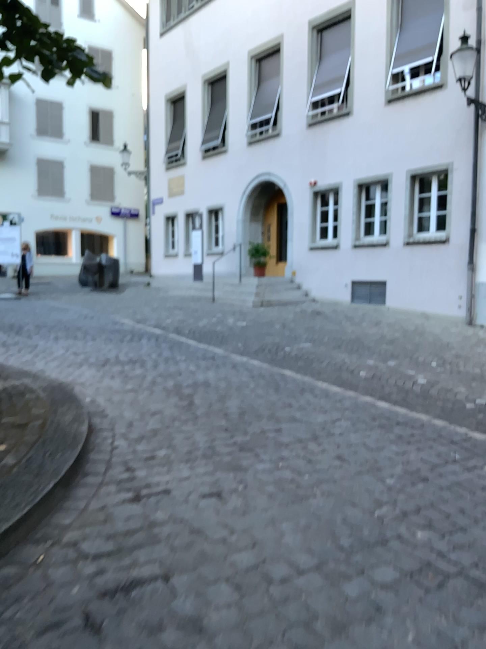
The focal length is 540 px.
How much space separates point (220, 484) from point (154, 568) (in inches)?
37.8

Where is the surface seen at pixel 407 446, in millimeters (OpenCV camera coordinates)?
(1276, 991, 4188)

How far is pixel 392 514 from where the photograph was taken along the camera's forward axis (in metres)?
2.93

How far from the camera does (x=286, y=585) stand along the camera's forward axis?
85.5 inches

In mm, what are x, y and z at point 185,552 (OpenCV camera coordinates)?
(-246, 1011, 2338)

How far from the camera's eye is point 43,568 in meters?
2.13

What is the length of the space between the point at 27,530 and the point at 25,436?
1.12 m

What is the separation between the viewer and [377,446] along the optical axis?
4.11 m

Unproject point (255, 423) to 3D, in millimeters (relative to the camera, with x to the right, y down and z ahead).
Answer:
(110, 854, 4387)

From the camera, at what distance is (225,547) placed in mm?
2416

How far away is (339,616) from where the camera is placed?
2.01 meters

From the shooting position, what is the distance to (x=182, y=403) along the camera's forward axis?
4.78 meters

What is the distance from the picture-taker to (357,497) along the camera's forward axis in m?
3.11

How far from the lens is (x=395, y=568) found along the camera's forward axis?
7.86 feet

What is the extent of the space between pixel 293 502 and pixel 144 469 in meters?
0.92

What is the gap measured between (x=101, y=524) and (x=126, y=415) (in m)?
1.79
